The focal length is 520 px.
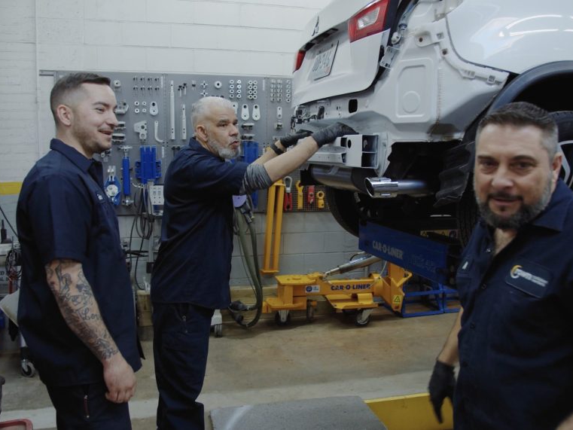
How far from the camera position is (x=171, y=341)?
95.0 inches

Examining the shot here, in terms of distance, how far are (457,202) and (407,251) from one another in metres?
0.59

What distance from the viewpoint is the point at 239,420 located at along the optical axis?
2.87 metres

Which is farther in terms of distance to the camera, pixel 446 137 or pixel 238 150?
pixel 238 150

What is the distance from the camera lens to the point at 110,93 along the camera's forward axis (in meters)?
1.86

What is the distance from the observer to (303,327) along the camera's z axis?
5.18 metres

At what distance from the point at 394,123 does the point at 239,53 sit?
11.9ft

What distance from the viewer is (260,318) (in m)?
5.32

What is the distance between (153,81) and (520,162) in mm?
4447

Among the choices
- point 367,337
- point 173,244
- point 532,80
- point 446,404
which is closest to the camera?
point 532,80

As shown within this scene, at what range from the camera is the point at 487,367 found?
1.27 m

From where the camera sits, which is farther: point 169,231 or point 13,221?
point 13,221

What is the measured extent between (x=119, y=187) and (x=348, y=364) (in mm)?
2750

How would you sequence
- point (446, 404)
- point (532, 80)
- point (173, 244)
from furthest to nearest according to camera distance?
point (446, 404), point (173, 244), point (532, 80)

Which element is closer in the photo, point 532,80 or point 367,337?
point 532,80

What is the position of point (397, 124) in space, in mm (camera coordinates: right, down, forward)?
(456, -370, 2108)

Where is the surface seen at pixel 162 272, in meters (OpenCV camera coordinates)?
(-0.60, 0.28, 2.50)

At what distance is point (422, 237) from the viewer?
102 inches

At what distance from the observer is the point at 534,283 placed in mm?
1183

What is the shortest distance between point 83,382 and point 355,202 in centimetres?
208

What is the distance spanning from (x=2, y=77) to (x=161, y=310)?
3.64 m

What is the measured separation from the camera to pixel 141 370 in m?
4.10

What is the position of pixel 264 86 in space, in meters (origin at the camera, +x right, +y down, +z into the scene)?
(-0.23, -1.34, 5.38)
